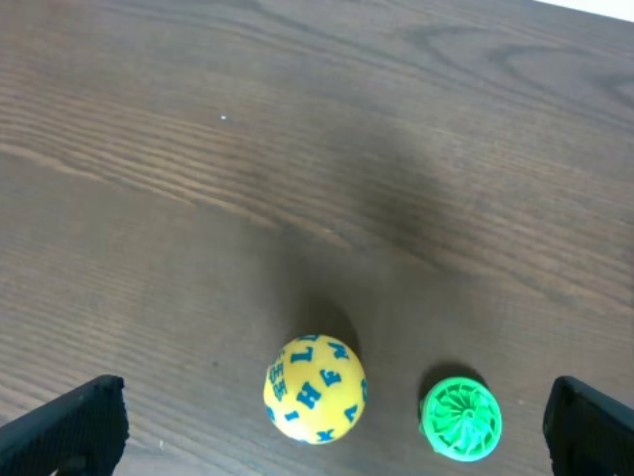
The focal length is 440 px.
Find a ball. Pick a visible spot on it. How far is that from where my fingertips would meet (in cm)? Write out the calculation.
Where the fingertips would meet: at (325, 400), depth ≈ 9.5 cm
Ball: at (316, 388), depth ≈ 25.2 cm
Ahead = object depth − fingertip depth = 25.2 − 9.5 = 15.7 cm
Right of the fingertips ≈ -0.7 cm
Down from the fingertips ≈ 4.9 cm
Straight-line distance = √(ahead² + right² + down²) = √(15.7² + (-0.7)² + 4.9²) = 16.5 cm
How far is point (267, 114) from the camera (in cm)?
40.9
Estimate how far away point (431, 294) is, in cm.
34.6
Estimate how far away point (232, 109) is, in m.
0.410
